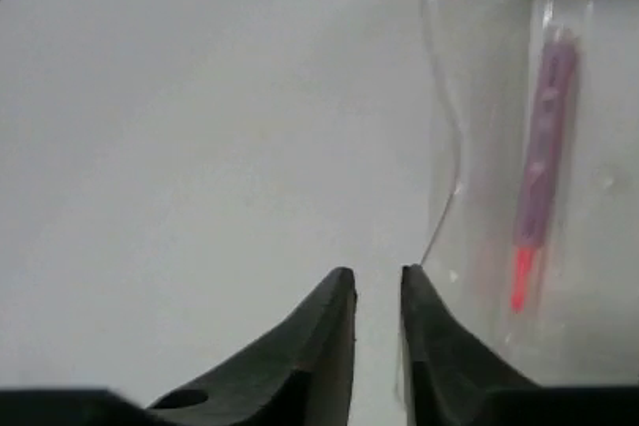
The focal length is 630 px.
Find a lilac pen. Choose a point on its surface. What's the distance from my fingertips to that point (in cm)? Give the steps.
Where the fingertips would meet: at (378, 279), depth ≈ 14.9 cm
Lilac pen: at (560, 59), depth ≈ 22.7 cm
Forward = object depth − fingertip depth = 22.7 − 14.9 = 7.8 cm
Right of the fingertips ≈ 6.3 cm
Down from the fingertips ≈ -7.0 cm
Distance = √(forward² + right² + down²) = √(7.8² + 6.3² + (-7.0)²) = 12.2 cm
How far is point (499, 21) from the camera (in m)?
0.244
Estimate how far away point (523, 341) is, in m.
0.246
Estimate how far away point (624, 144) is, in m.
0.216
